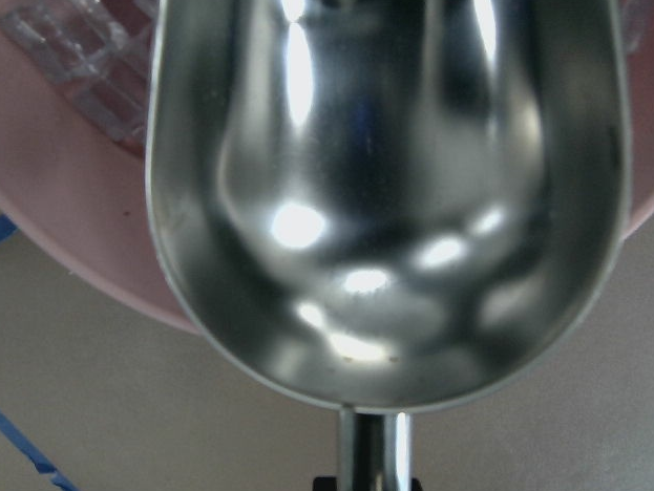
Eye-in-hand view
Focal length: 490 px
Now find how far pixel column 336, row 168 is from pixel column 191, row 109. (in cm)
3.6 cm

Pixel column 193, row 290 — depth (cm)?
10.9 cm

Please report the distance between the lens and pixel column 604, row 194. (in cm)
10.2 cm

Need depth of pixel column 136, row 209 from the camera. (in cm)
15.2 cm

What is the Euclidean distance between pixel column 604, row 194 and pixel column 167, row 123 (cm)?
9.6 cm

Can you tell how far pixel column 336, row 168 is from the camera (cm)?
11.8 cm

